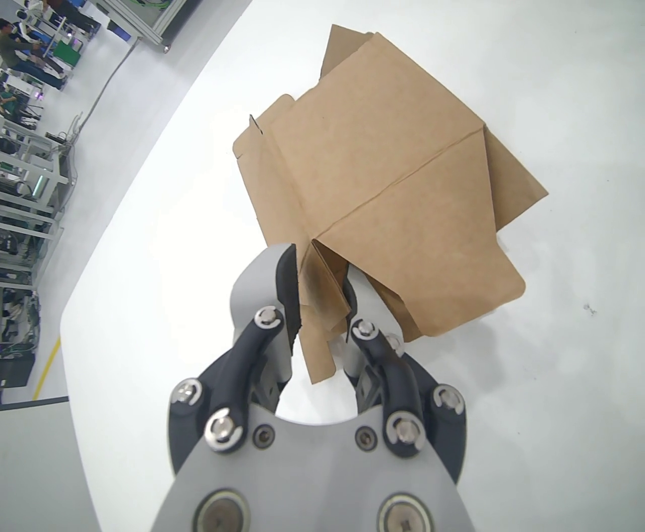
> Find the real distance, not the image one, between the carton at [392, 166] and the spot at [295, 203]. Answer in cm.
About 4.6 cm.
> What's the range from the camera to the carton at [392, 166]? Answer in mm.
About 97 mm.
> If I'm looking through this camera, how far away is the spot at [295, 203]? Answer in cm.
About 11.7 cm.
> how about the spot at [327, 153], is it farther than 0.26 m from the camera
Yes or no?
No.
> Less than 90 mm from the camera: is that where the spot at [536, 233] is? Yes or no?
No.
